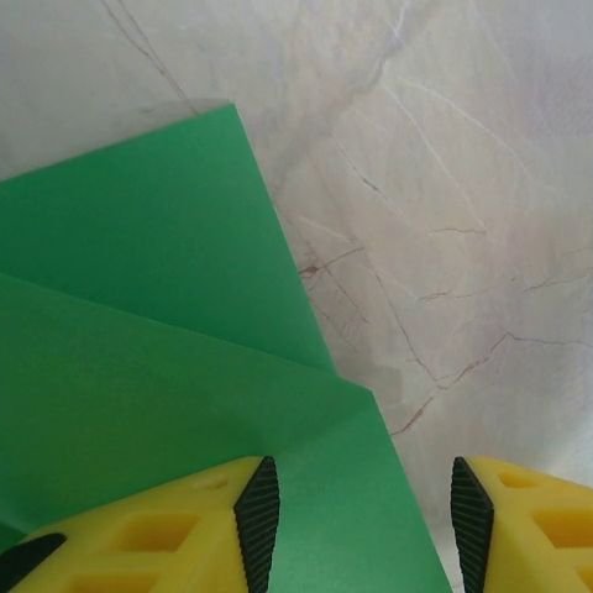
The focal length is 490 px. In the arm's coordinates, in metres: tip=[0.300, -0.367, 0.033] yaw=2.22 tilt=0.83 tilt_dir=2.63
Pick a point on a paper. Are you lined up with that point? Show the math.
Paper: pixel (156, 372)
Where the gripper would land, going straight down: (324, 461)
Error right in the picture ≈ -0.033 m
Error up in the picture ≈ 0.026 m
Picture right, in the arm's axes = (cos(yaw), sin(yaw)) = (cos(2.22), sin(2.22)) = (-0.605, 0.797)
Picture up, in the arm's axes = (-sin(yaw), cos(yaw)) = (-0.797, -0.605)
Move = error right × picture right + error up × picture up = -0.033 × (-0.605, 0.797) + 0.026 × (-0.797, -0.605) = (-0.001, -0.042) m
New position = tip + move = (0.300, -0.367) + (-0.001, -0.042) = (0.299, -0.409) m
Length of the move = √((-0.001)² + (-0.042)²) = 0.042 m
Lined up (within 0.02 m)? 0.042 ≥ 0.02, so no
